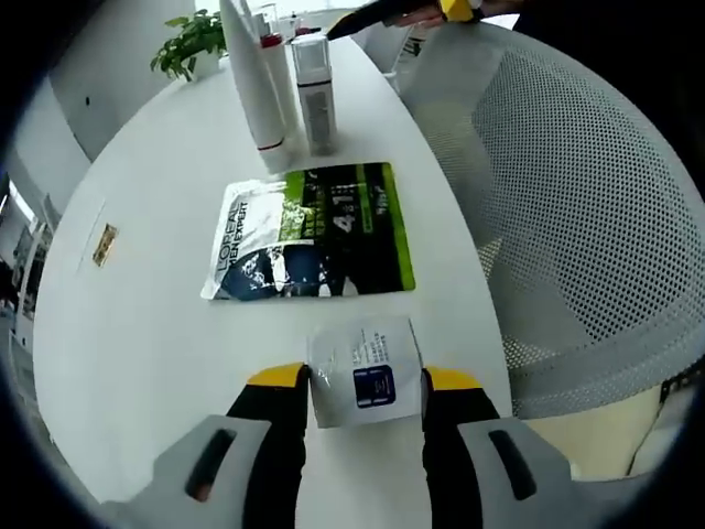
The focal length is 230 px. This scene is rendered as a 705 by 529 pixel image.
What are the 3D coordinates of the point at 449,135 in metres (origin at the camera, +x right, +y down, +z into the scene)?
(0.110, -0.154, 0.232)

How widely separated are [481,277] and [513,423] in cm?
12.5

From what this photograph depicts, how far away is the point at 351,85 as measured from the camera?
314mm

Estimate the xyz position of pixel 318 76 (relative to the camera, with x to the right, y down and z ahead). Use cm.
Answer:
(-3.1, -14.9, 13.9)

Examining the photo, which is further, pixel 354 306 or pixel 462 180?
pixel 462 180

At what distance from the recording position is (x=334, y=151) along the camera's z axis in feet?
0.724

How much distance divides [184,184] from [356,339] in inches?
10.59

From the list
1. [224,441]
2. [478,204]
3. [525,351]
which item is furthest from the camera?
[478,204]

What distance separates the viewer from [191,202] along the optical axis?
0.202 metres

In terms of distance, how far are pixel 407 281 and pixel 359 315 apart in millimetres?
40

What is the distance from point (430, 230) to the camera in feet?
0.580

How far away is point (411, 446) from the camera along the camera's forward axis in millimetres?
110

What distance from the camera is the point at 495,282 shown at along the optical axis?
0.173 metres

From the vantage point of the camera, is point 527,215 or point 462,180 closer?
point 527,215

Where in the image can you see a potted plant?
[190, 44]

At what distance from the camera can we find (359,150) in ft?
0.729

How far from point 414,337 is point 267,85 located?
0.214m

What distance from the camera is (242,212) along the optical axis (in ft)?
0.605
